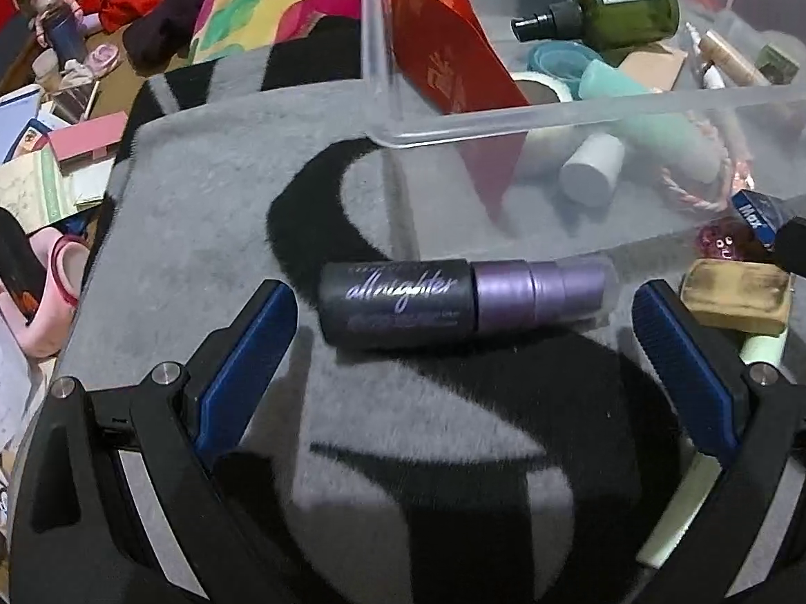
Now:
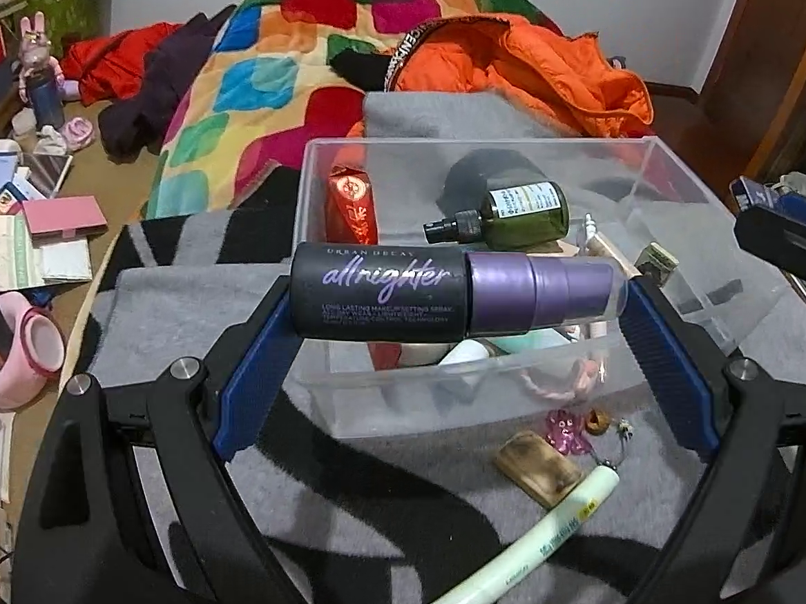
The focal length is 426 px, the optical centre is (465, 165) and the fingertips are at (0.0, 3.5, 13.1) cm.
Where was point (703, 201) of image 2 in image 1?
out of view
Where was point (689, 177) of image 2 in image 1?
out of view
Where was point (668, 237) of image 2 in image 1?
[781, 42]
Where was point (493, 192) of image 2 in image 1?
out of view
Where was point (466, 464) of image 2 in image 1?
[614, 300]
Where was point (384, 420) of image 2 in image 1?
[494, 248]
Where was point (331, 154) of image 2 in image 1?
out of view
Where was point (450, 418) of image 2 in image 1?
[581, 239]
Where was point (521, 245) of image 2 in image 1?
[624, 43]
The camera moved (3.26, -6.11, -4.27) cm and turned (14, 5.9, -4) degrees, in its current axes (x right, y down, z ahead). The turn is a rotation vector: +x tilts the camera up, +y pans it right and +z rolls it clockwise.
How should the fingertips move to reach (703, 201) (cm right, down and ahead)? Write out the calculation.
In image 1: out of view, so can't triangulate
Estimated depth ≈ 25.7 cm
Right of the camera ≈ 16.2 cm
Down from the camera ≈ 2.5 cm
From the fingertips = (right, down, depth) - fingertips = (16.2, 2.5, 25.7) - (0.0, 3.5, 13.1) = (16.2, -1.0, 12.6) cm
Would the fingertips close on that exact spot? no
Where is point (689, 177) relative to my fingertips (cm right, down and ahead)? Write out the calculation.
In image 1: out of view, so can't triangulate
Estimated depth ≈ 27.0 cm
Right of the camera ≈ 15.8 cm
Down from the camera ≈ 0.8 cm
From the fingertips = (right, down, depth) - fingertips = (15.8, 0.8, 27.0) - (0.0, 3.5, 13.1) = (15.8, -2.7, 13.9) cm
Would the fingertips close on that exact spot? no
